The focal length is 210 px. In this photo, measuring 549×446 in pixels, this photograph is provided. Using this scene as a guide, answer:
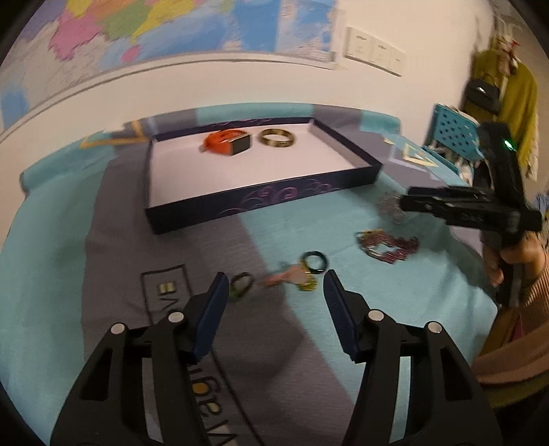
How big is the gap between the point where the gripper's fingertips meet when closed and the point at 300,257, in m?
0.052

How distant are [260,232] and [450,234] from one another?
0.260 meters

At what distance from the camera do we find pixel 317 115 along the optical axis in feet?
1.454

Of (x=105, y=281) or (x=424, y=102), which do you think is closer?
(x=105, y=281)

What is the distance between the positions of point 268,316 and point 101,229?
0.633 ft

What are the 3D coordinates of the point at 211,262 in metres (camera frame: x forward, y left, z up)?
(0.165, 0.052, -0.033)

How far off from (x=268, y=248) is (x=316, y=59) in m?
0.435

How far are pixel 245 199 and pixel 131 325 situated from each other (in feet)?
0.491

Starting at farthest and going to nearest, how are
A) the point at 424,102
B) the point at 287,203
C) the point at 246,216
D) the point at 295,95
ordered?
the point at 424,102 > the point at 295,95 > the point at 287,203 > the point at 246,216

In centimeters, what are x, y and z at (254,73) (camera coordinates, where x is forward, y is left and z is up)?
(34.1, 4.2, 29.2)

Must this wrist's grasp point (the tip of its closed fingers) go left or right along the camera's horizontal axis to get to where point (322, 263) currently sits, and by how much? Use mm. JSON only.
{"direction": "right", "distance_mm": 40}

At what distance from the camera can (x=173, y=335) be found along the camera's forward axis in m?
0.062

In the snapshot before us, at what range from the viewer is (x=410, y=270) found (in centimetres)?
17.5

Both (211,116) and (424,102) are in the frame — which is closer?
(211,116)

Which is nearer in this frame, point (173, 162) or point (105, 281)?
point (105, 281)

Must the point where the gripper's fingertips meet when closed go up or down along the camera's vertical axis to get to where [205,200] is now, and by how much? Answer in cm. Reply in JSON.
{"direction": "up", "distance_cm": 5.3}

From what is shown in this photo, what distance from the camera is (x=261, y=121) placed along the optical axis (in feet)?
1.112

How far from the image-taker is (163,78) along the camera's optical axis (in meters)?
0.273

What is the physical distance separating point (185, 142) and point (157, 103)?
11.7cm

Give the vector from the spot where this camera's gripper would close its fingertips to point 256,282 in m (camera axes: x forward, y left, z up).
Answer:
(0.026, 0.015, -0.012)

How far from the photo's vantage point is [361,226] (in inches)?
8.46

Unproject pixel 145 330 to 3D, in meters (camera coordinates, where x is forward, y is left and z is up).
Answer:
(0.063, 0.051, -0.043)

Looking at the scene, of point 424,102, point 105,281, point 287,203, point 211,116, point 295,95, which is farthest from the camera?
point 424,102

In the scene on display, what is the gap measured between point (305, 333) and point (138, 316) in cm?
12.2

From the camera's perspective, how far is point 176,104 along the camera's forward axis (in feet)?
1.041

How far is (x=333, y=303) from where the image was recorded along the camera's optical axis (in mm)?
92

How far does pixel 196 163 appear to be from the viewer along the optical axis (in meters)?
0.265
